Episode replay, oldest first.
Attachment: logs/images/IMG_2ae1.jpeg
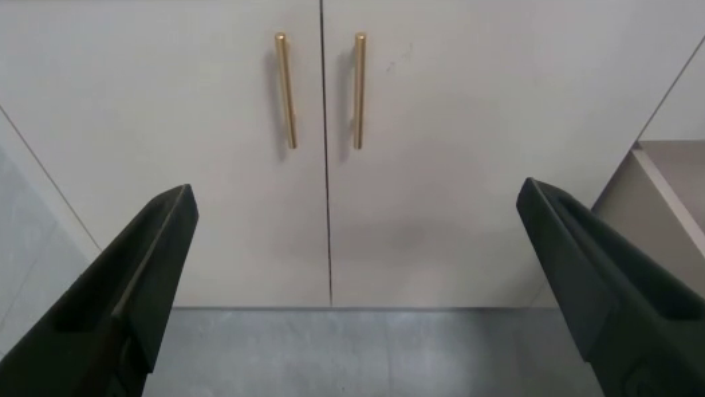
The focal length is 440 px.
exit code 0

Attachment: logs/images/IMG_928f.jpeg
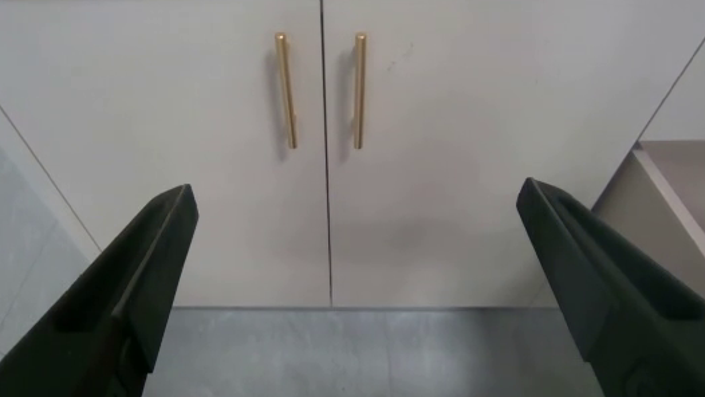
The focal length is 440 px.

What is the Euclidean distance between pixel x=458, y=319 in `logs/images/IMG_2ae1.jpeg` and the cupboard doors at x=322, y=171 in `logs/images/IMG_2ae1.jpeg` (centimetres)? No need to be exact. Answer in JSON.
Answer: {"estimate_cm": 56}
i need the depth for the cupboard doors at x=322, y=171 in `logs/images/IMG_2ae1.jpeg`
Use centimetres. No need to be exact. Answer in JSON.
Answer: {"estimate_cm": 58}
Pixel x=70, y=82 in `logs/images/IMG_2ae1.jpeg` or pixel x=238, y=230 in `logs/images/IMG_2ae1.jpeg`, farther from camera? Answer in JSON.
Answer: {"estimate": "pixel x=238, y=230 in `logs/images/IMG_2ae1.jpeg`"}
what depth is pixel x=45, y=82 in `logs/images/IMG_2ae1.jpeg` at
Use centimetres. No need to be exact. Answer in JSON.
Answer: {"estimate_cm": 47}
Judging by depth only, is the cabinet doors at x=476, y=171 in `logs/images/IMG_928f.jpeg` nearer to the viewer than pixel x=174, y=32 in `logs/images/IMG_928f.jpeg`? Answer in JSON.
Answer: {"estimate": false}
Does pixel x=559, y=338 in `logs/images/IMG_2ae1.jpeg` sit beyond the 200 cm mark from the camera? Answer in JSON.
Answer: {"estimate": false}
